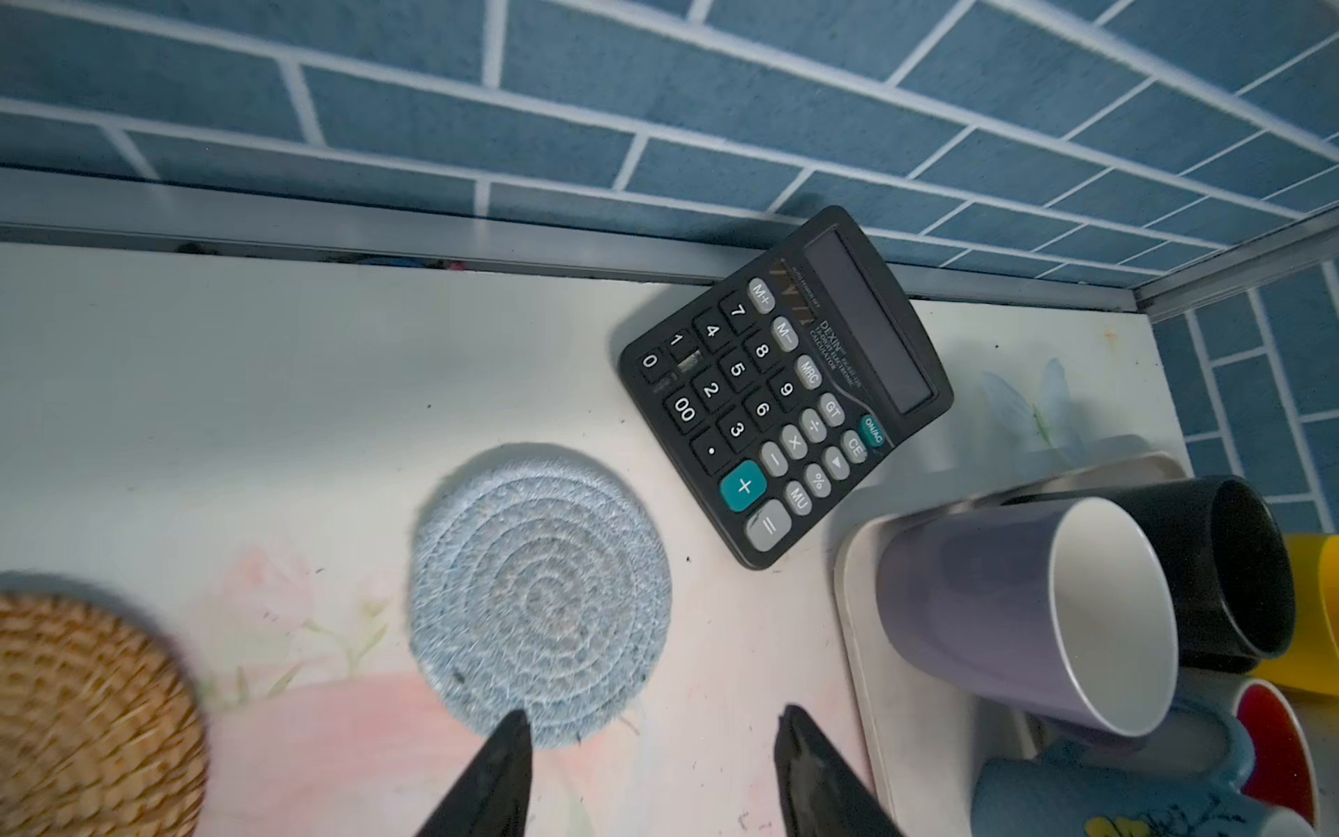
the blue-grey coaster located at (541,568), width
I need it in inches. 4.2
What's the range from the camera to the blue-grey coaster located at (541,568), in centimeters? 19.6
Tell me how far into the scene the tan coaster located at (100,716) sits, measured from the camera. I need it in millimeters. 139
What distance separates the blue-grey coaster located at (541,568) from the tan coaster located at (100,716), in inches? 5.3
